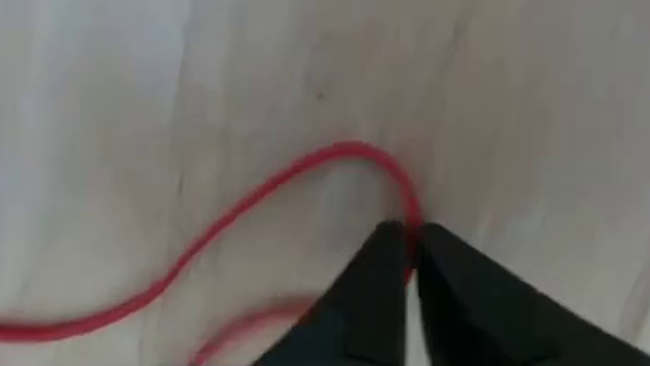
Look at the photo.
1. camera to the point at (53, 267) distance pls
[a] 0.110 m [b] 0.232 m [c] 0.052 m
[a] 0.110 m
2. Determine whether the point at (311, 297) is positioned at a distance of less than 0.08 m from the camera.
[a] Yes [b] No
[b] No
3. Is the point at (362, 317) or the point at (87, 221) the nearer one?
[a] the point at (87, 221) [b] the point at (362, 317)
[b] the point at (362, 317)
